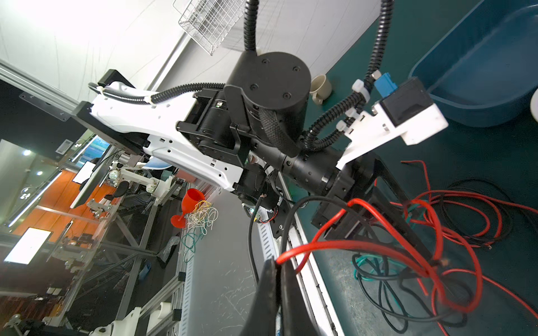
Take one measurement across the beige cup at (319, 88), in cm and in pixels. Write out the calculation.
True size ≈ 7.9 cm
Endpoints: (314, 78), (325, 99)
Size in pixels = √((325 − 314)² + (99 − 78)²) = 24 px
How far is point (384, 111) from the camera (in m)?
0.160
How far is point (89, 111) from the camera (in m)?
0.288
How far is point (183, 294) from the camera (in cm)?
64.5
